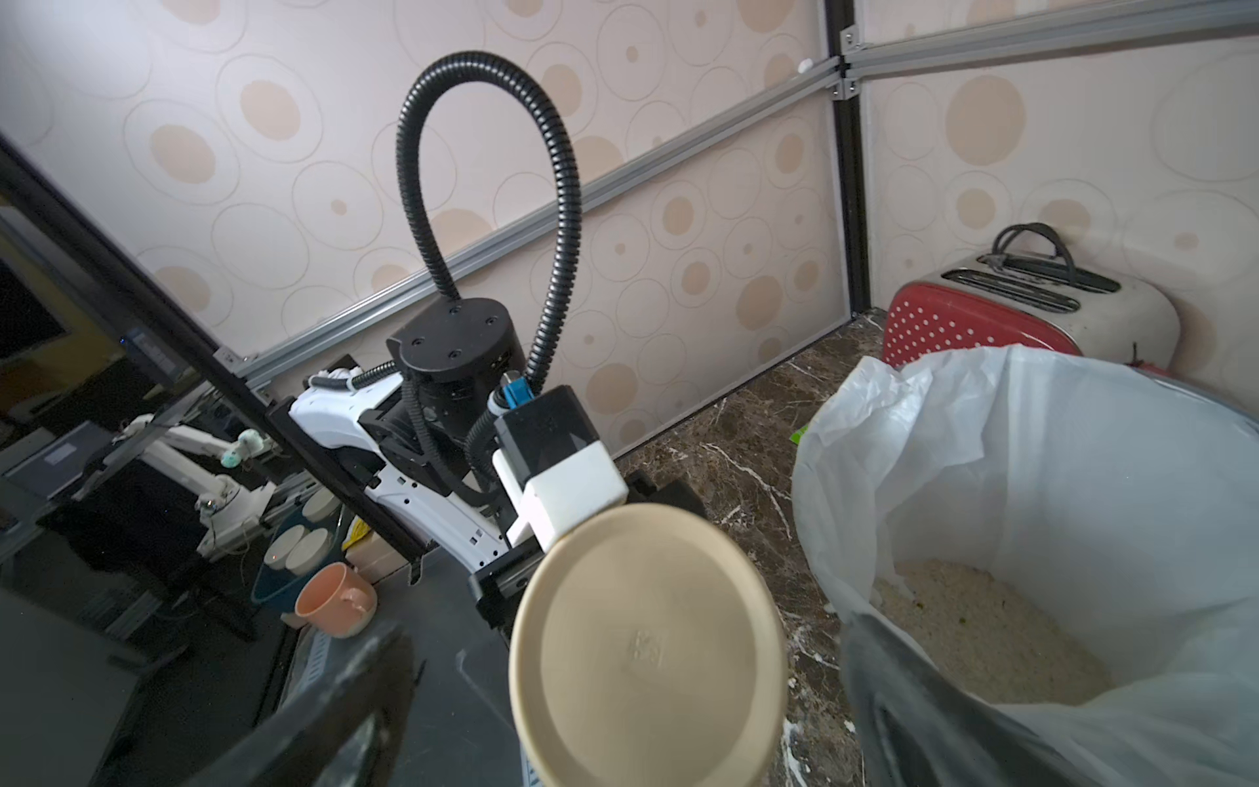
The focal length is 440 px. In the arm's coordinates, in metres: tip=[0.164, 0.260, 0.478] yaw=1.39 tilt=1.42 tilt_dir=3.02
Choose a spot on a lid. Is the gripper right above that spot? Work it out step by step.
Lid: at (648, 648)
Where the gripper would land: (681, 719)
Offset right in the image ≈ -0.006 m
Offset up in the image ≈ 0.014 m
Image right, in the arm's axes = (cos(yaw), sin(yaw)) = (cos(1.39), sin(1.39)) = (0.180, 0.984)
Image up, in the arm's axes = (-sin(yaw), cos(yaw)) = (-0.984, 0.180)
Move = offset right * image right + offset up * image up = -0.006 * (0.180, 0.984) + 0.014 * (-0.984, 0.180) = (-0.015, -0.003) m
Goal = tip + move = (0.164, 0.260) + (-0.015, -0.003) = (0.149, 0.257) m
Length of the move = sqrt((-0.015)^2 + (-0.003)^2) = 0.015 m
Lined up (within 0.02 m)? 0.015 < 0.02, so yes
